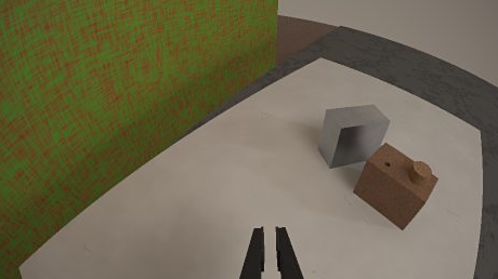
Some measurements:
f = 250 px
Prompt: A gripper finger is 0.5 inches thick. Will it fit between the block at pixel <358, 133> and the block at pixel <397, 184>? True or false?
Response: True.

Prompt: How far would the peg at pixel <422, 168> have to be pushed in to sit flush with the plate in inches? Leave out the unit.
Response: 0.5

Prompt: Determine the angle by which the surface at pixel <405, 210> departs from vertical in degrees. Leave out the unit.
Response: 0

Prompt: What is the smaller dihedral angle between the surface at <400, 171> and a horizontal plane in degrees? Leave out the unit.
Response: 0

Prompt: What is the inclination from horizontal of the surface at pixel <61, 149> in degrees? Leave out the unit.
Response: 90

